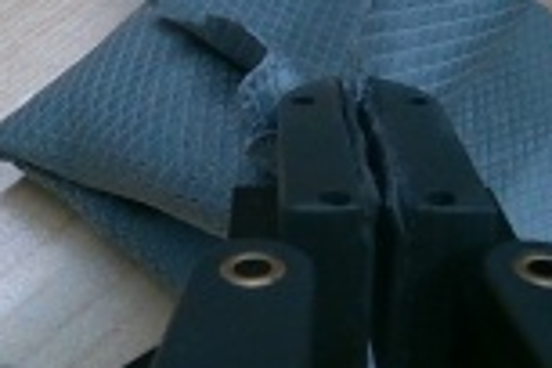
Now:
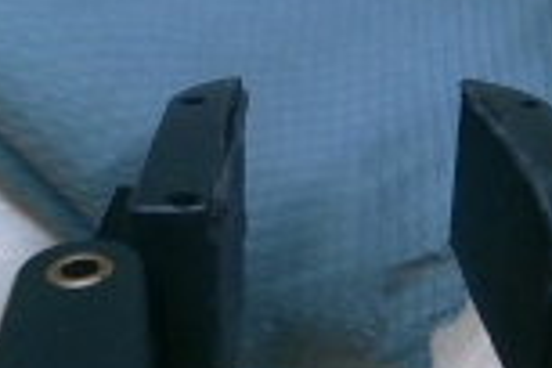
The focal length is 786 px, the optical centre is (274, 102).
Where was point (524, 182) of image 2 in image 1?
on the gripper
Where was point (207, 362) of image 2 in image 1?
on the gripper
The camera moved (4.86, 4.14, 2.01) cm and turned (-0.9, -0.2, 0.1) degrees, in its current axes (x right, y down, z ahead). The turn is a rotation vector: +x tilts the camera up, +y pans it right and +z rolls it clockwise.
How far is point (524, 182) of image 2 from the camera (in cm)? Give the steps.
Match in image 1: it moves with the camera, so can't triangulate
Depth: about 7.7 cm
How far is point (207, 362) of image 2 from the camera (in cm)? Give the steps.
Match in image 1: it moves with the camera, so can't triangulate
Depth: about 7.3 cm
